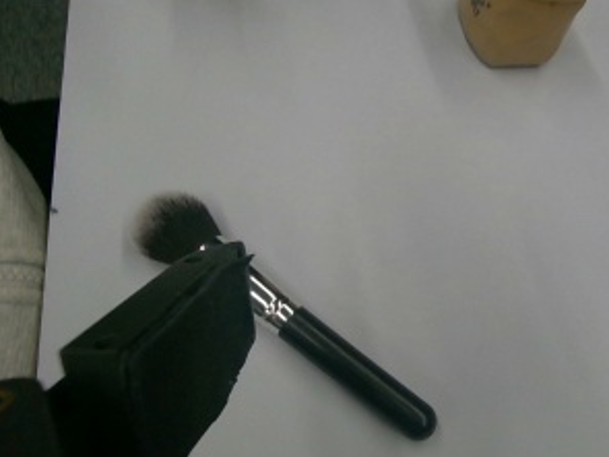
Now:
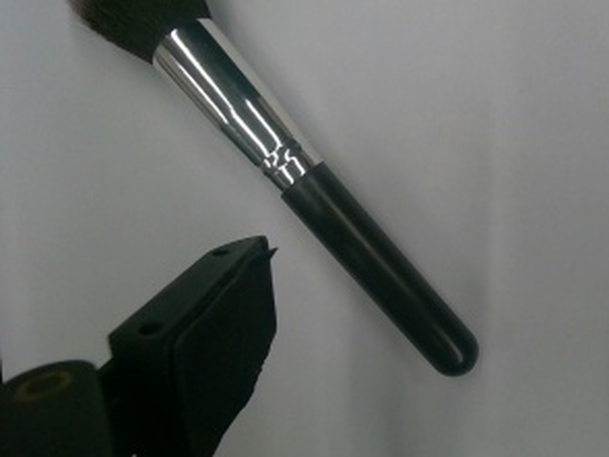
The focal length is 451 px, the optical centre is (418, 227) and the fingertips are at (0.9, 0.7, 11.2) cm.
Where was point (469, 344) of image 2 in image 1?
[429, 413]
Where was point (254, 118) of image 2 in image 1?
[256, 286]
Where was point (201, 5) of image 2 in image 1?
[215, 230]
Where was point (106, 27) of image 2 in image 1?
[160, 249]
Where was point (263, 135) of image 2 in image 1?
[263, 294]
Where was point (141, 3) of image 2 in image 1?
[182, 232]
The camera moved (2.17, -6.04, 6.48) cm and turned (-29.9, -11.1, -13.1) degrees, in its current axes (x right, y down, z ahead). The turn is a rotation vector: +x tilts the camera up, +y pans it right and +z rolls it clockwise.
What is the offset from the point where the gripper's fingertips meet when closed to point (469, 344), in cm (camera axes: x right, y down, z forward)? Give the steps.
Match in image 1: (429, 413)
Lens distortion: small
With the camera's turn undone = (429, 413) rotated by (29.9, 11.1, 13.1) degrees = (501, 178)
Shift in y = 178 - 344 = -166 px
Pixels from centre = 178 - 227 = -49 px
Depth = (focal length · move down - pixels from centre · move ahead) / shift = (451 · (-6.04) - (-49) · 6.48) / (-166) = (-2724.04 - (-317.52)) / (-166) = -2406.52 / (-166) = 14.5 cm
Right of the camera = (x - centre x) · depth / focal length = (469 - 418) · 14.5 / 451 = 1.6 cm
Down from the camera = (y - centre y) · depth / focal length = (344 - 227) · 14.5 / 451 = 3.8 cm
From the fingertips = (right, down, depth) - fingertips = (1.6, 3.8, 14.5) - (0.9, 0.7, 11.2) = (0.7, 3.1, 3.3) cm
Between the fingers? no
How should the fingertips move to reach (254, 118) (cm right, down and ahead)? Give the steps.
Match in image 1: (256, 286)
Lens distortion: small
With the camera's turn undone = (256, 286) rotated by (29.9, 11.1, 13.1) degrees = (359, 14)
Shift in x = 359 - 254 = 105 px
Pixels from centre = 359 - 418 = -59 px
Depth = (focal length · move right - pixels from centre · move ahead) / shift = (451 · 2.17 - (-59) · 6.48) / 105 = (978.67 - (-382.32)) / 105 = 1360.99 / 105 = 13.0 cm
Right of the camera = (x - centre x) · depth / focal length = (254 - 418) · 13.0 / 451 = -4.7 cm
Down from the camera = (y - centre y) · depth / focal length = (118 - 227) · 13.0 / 451 = -3.1 cm
From the fingertips = (right, down, depth) - fingertips = (-4.7, -3.1, 13.0) - (0.9, 0.7, 11.2) = (-5.6, -3.8, 1.8) cm
Between the fingers? no
